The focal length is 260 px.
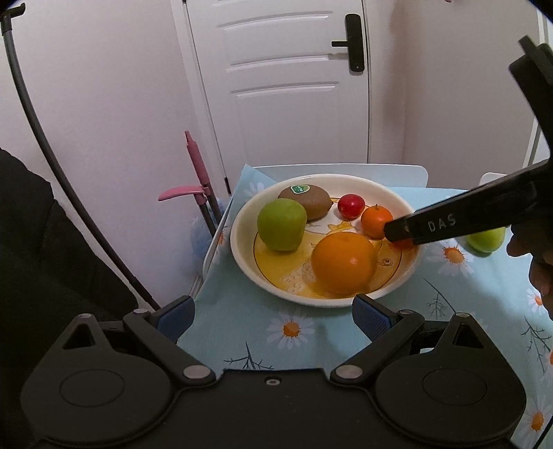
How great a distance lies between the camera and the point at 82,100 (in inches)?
18.28

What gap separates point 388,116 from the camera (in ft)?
3.374

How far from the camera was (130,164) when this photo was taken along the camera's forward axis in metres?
0.708

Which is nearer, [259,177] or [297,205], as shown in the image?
[297,205]

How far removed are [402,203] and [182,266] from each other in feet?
3.167

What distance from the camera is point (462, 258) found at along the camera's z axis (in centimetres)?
23.7

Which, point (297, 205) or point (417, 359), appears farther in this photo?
point (297, 205)

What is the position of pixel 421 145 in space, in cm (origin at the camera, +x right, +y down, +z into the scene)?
(62.2, -39.3, 91.2)

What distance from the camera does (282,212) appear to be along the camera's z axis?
0.817 feet

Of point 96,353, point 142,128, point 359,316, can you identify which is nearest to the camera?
point 96,353

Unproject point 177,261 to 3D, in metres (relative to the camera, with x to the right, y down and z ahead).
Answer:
(-0.399, 0.095, 1.016)

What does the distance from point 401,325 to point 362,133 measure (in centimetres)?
122.1

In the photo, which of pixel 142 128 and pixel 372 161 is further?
pixel 372 161

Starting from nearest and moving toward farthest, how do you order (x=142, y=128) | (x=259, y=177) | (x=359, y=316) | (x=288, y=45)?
(x=359, y=316) → (x=259, y=177) → (x=142, y=128) → (x=288, y=45)

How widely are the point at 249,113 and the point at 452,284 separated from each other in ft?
3.776

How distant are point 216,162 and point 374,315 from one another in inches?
52.51

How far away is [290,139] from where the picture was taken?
3.909 feet

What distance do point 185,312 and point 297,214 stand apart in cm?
15.8

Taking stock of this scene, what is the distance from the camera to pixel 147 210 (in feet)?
2.677

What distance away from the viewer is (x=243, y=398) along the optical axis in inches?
2.04

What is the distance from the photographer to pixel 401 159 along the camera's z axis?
117.4cm

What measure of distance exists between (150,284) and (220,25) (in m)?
1.121

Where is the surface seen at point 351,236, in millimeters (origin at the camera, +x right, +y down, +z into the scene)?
(66, -2, 215)
